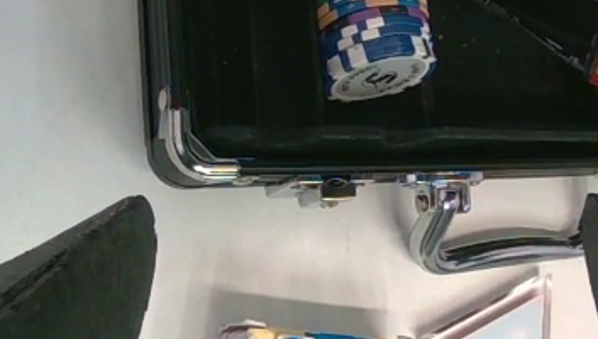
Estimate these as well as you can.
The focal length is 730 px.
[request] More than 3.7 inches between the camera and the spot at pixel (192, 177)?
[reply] yep
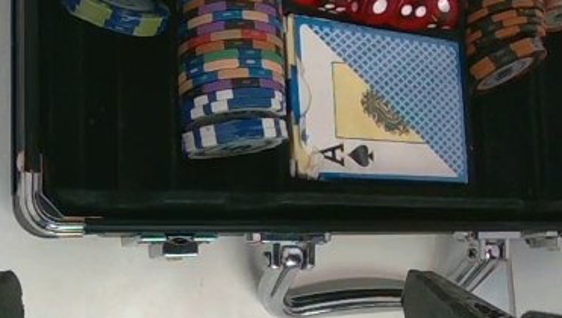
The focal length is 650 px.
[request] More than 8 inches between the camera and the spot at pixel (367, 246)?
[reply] yep
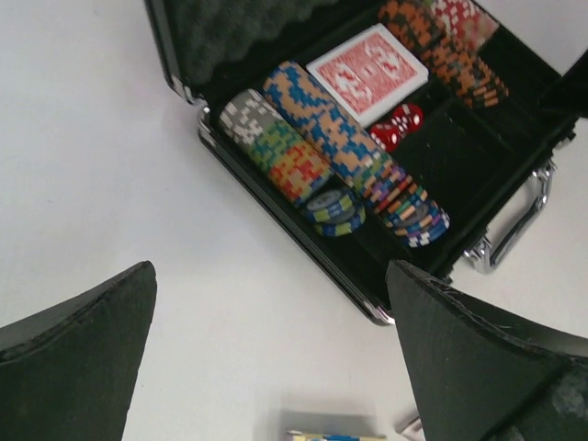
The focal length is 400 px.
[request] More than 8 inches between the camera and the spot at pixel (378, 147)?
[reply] yep
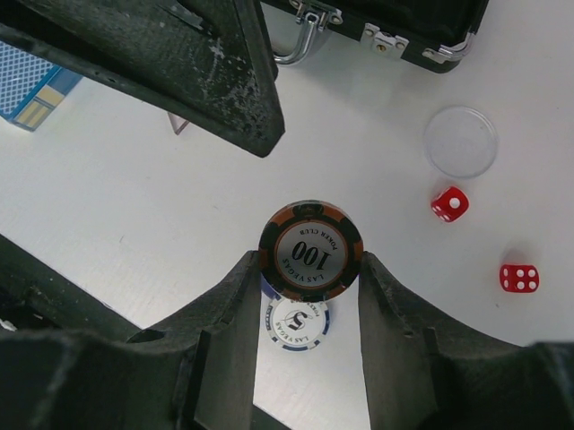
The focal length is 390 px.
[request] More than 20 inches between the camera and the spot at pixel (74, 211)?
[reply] nope
